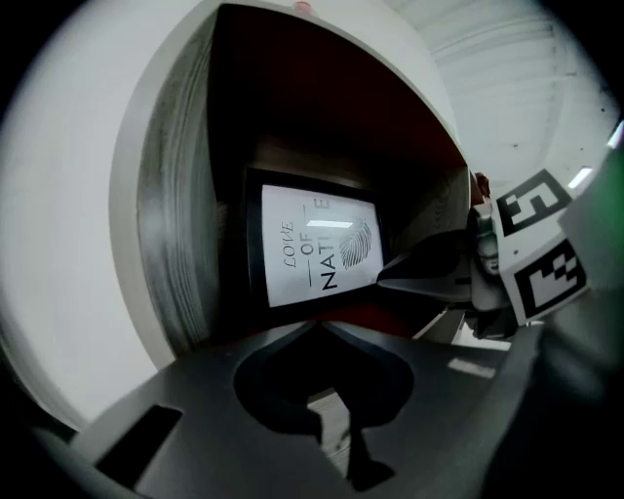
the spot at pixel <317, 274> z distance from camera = 16 centimetres
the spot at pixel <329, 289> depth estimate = 16 centimetres
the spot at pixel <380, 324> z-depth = 13 centimetres
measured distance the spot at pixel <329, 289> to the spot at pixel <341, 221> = 9 centimetres
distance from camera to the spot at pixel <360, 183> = 22 centimetres
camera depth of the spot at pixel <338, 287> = 17 centimetres
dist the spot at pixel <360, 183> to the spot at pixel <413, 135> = 11 centimetres
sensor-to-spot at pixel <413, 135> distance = 12 centimetres
